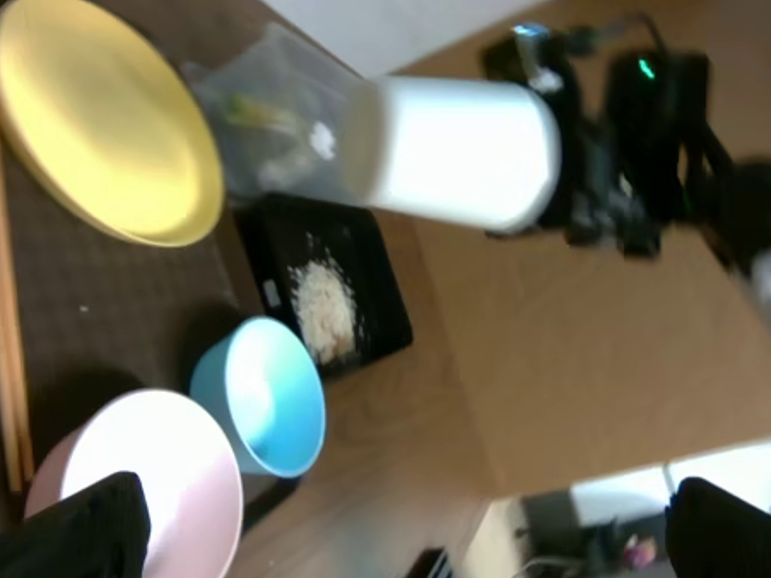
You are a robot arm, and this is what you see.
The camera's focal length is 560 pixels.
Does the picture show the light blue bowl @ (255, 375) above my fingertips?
yep

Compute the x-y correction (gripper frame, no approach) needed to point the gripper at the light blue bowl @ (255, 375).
left: 127 mm, then down: 180 mm

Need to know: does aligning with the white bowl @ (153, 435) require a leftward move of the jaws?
yep

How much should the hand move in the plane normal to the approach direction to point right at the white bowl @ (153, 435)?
left: 151 mm, then down: 140 mm

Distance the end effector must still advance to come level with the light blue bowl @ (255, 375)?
315 mm

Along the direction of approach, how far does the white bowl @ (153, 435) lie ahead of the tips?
189 mm

